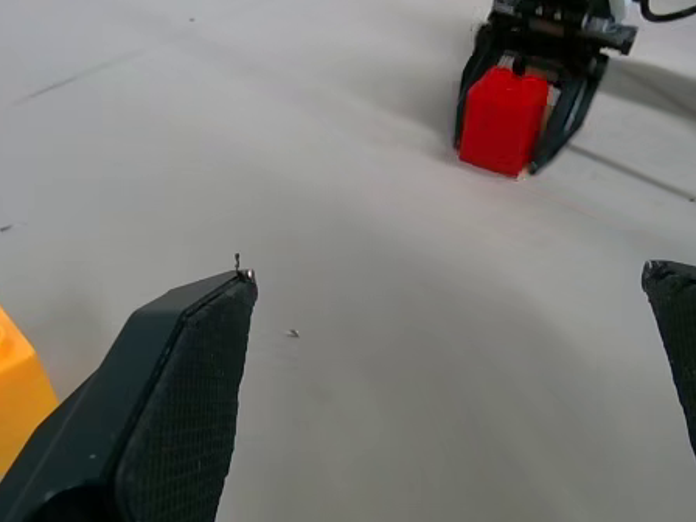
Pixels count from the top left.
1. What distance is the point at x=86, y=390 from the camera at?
68 millimeters
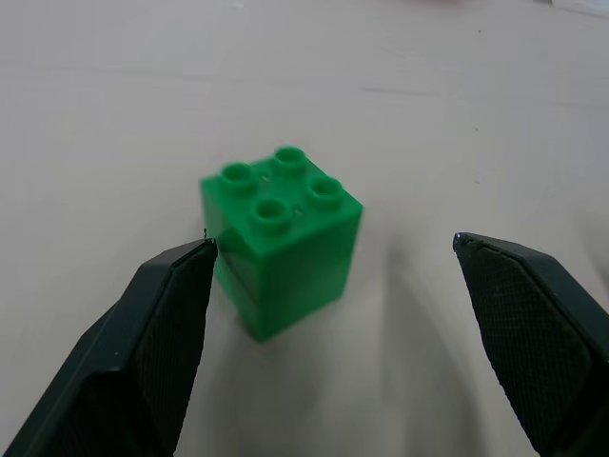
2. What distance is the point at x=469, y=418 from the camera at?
94 millimeters
